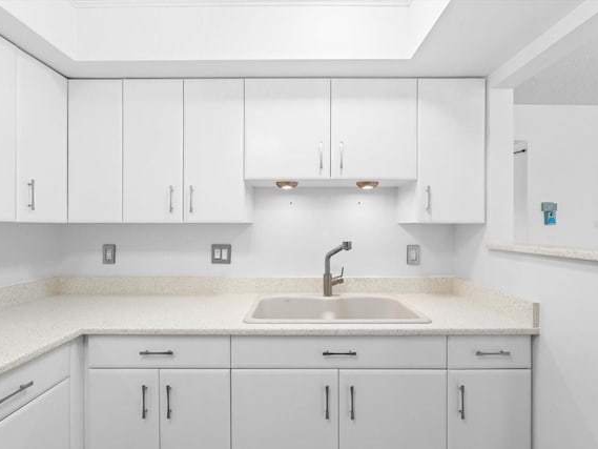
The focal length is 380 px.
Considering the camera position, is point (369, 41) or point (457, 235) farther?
point (457, 235)

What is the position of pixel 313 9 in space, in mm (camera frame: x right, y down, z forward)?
(69, -1004, 1783)

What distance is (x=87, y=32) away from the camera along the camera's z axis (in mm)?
1788

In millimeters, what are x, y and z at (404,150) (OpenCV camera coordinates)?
(538, -376, 1952)

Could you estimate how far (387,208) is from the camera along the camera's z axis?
230cm

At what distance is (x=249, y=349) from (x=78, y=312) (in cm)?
87

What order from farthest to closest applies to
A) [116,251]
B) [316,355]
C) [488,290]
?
[116,251]
[488,290]
[316,355]

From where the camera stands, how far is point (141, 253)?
2.27 m

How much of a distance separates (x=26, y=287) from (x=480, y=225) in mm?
2424

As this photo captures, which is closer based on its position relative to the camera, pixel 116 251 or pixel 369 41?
pixel 369 41

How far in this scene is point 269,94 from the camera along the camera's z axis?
1949mm

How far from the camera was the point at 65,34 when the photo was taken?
172cm

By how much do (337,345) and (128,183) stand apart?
132 centimetres

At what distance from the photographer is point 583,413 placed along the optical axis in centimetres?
133

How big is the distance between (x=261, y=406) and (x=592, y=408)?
1186 millimetres

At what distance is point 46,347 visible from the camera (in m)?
1.31

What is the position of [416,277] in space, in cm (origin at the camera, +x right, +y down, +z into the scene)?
(70, 32, 228)

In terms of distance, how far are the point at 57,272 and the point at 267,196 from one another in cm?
133

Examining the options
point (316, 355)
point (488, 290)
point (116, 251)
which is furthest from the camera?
point (116, 251)

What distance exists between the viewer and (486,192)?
77.9 inches

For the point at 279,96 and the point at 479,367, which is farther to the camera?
the point at 279,96

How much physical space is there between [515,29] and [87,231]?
2.39 meters

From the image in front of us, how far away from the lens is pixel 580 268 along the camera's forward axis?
1324 millimetres
